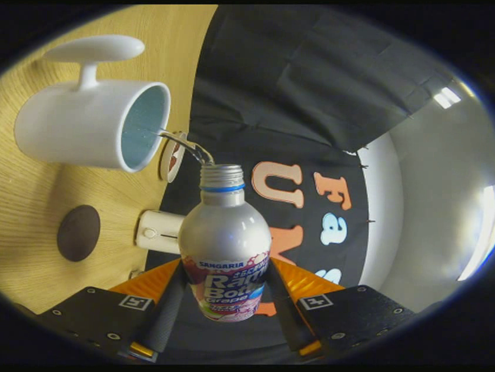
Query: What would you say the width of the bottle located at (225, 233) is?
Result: Around 5.8 cm, I'd say.
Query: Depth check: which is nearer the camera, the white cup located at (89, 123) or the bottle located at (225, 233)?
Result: The white cup, I think.
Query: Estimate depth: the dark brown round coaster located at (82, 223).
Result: 19.5 cm or so.
